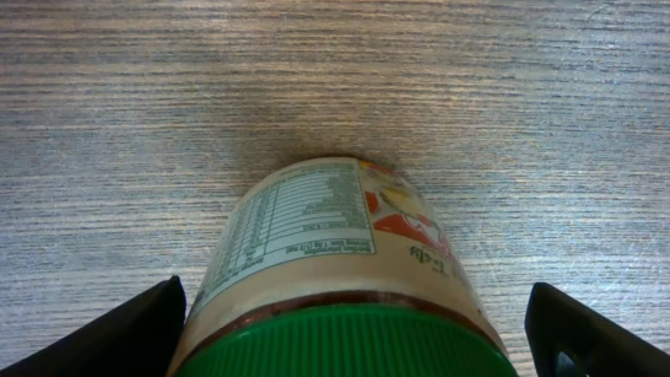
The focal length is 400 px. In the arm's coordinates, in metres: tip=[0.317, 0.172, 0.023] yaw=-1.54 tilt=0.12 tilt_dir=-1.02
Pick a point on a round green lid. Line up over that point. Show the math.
Round green lid: at (368, 339)
Going straight down, the gripper lands at: (344, 225)
Offset right in the image ~ -0.001 m
Offset up in the image ~ 0.020 m (measured parallel to the ground, though from here the point appears below the landing spot)
Image right, in the arm's axes = (cos(yaw), sin(yaw)) = (cos(-1.54), sin(-1.54)) = (0.031, -1.000)
Image up, in the arm's axes = (-sin(yaw), cos(yaw)) = (1.000, 0.031)
Move = offset right * image right + offset up * image up = -0.001 * (0.031, -1.000) + 0.020 * (1.000, 0.031) = (0.020, 0.002) m
New position = tip + move = (0.317, 0.172) + (0.020, 0.002) = (0.337, 0.174) m
Length of the move = sqrt(0.020**2 + 0.002**2) = 0.02010 m
Lined up before moving (within 0.02 m)? 0.02010 >= 0.02, so no
